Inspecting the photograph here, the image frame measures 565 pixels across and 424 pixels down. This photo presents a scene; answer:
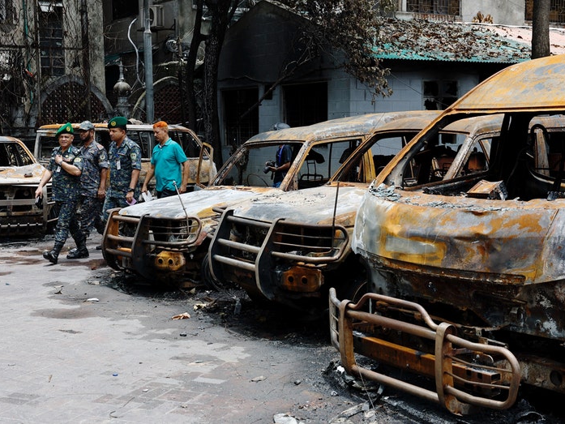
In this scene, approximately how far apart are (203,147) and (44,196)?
11.5 ft

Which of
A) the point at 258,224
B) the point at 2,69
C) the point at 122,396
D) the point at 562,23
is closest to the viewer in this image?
the point at 122,396

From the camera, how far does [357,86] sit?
54.6ft

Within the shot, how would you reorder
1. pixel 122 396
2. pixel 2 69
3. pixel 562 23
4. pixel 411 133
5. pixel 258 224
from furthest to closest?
pixel 562 23, pixel 2 69, pixel 411 133, pixel 258 224, pixel 122 396

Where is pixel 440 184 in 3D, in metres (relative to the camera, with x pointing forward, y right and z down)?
(6.00, 1.25, -0.22)

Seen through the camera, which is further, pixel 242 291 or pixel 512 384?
pixel 242 291

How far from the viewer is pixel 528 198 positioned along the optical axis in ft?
20.5

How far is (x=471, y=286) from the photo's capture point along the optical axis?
14.1 ft

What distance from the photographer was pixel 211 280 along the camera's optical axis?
23.6 feet

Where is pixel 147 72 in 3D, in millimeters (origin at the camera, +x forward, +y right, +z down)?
(17363, -3093, -3186)

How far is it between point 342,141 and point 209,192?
1.62 m

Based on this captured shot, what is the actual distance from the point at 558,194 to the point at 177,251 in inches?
148

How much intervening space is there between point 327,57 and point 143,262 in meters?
10.3

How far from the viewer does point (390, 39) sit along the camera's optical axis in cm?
1667

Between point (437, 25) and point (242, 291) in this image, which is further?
point (437, 25)

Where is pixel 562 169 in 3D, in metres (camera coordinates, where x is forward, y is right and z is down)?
(6.56, 2.42, -0.37)

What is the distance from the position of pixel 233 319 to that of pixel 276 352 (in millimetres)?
1194

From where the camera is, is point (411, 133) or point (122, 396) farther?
point (411, 133)

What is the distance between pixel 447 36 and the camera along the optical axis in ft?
59.1

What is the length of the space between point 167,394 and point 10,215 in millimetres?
7613

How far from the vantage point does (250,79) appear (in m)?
19.5

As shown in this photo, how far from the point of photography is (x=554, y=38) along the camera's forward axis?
2015 cm

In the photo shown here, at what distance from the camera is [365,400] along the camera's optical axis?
4898mm
